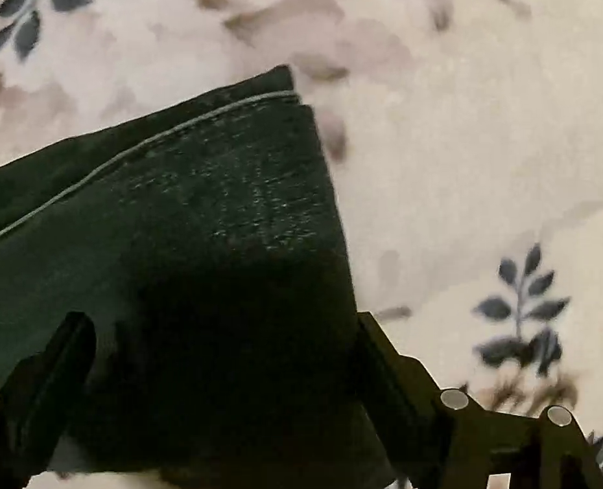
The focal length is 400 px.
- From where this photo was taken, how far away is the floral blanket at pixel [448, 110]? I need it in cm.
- 13.8 centimeters, roughly.
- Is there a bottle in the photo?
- No, there is no bottle in view.
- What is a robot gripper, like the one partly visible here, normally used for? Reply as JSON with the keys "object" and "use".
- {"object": "gripper", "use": "grasping and moving objects"}
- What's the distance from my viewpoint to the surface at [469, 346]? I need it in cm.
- About 17.3 centimeters.
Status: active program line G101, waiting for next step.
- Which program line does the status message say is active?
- The active program line is G101.
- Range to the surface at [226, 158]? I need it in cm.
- 12.9 centimeters or so.
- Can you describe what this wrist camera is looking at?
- A dark, folded piece of fabric with a pale line of stitching near its upper edge lies on a cream cloth printed with flowers and leaves. Two black gripper fingers reach in from the bottom corners of the view.
